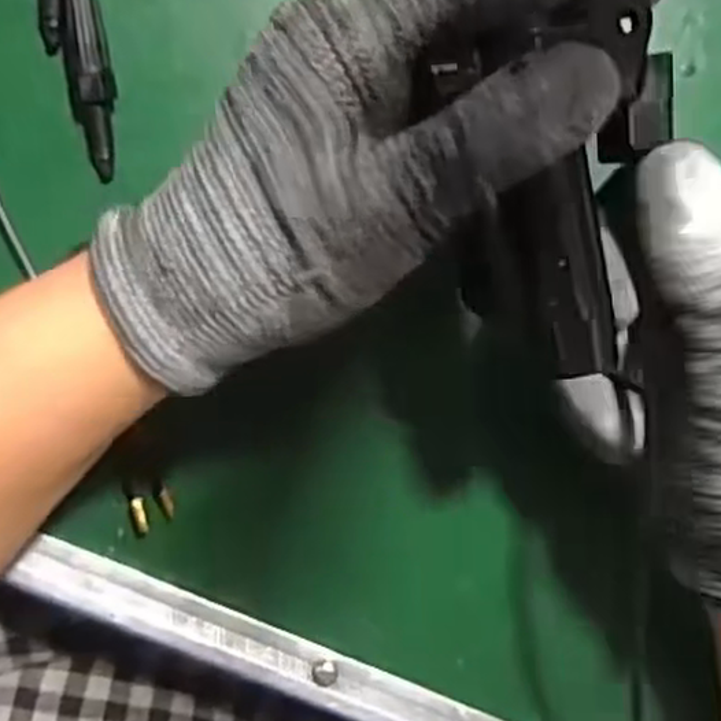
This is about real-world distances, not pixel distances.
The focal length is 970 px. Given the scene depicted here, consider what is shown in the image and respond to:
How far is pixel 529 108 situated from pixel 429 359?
12.4 cm

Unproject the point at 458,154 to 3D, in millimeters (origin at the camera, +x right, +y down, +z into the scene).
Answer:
(20, -42, 199)

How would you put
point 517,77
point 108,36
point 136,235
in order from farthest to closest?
point 108,36 > point 136,235 > point 517,77

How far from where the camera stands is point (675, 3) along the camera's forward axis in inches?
12.14

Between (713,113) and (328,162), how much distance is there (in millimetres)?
169

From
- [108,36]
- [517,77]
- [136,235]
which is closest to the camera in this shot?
[517,77]

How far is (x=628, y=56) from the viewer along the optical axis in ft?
0.73

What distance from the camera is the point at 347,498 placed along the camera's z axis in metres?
0.32

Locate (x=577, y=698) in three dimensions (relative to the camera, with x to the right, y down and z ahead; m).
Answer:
(0.070, 0.109, 0.318)

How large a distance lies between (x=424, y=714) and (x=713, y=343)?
0.16 meters

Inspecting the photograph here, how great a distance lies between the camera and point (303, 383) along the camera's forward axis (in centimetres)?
30.8

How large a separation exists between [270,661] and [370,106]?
18.1 cm

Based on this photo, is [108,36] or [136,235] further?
[108,36]

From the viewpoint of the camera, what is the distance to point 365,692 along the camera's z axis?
30.8cm

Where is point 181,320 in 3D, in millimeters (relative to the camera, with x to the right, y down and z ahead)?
(-41, -9, 220)

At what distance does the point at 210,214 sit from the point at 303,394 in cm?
10.7

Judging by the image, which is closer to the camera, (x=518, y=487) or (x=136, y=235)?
(x=136, y=235)

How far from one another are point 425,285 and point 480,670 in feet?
0.42

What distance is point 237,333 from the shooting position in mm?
220

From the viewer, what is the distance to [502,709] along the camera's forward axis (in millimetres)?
321

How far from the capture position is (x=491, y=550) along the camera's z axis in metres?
0.32

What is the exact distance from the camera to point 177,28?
0.978 ft
